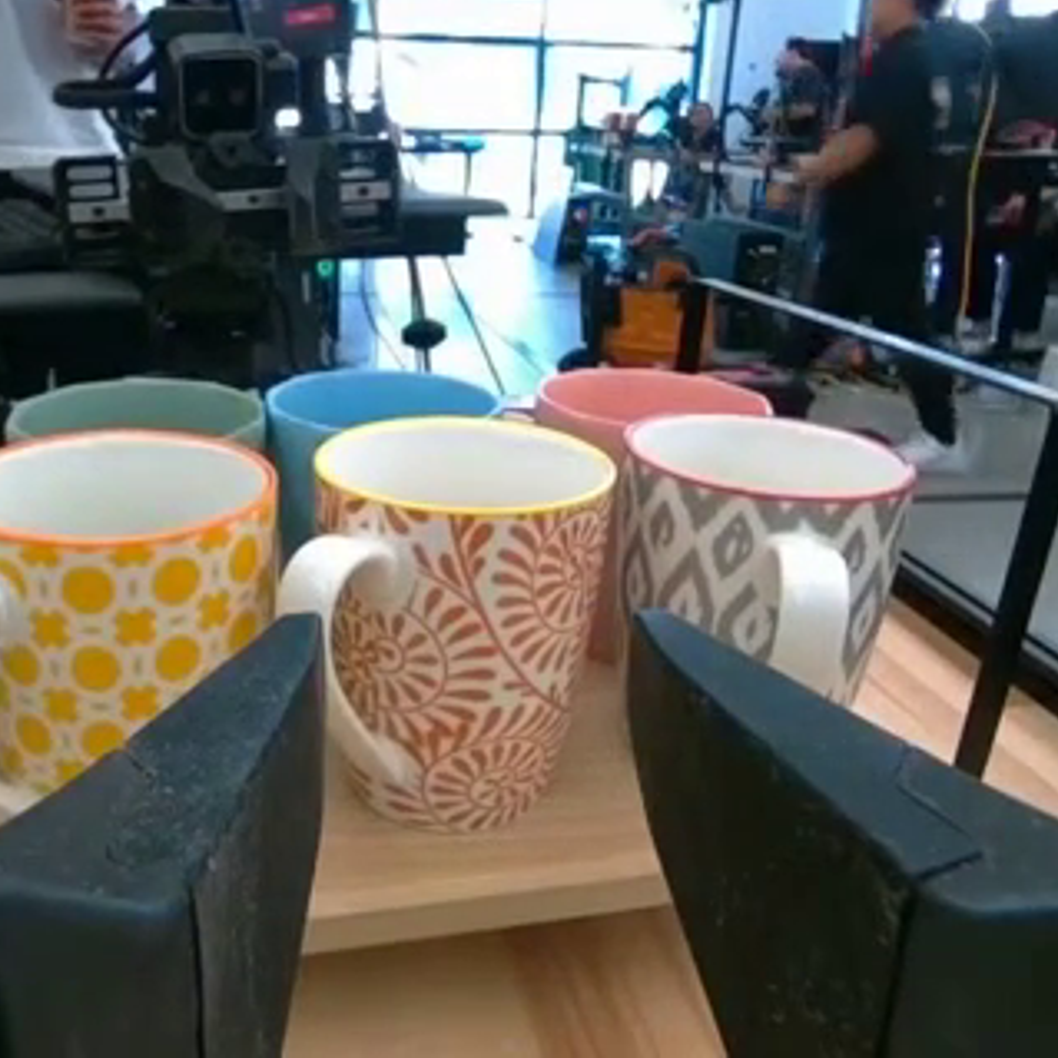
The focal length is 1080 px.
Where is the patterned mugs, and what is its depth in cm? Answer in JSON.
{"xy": [469, 645], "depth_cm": 29.3}
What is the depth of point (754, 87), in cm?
534.4
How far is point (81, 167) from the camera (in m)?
0.57
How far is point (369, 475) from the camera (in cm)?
32.5
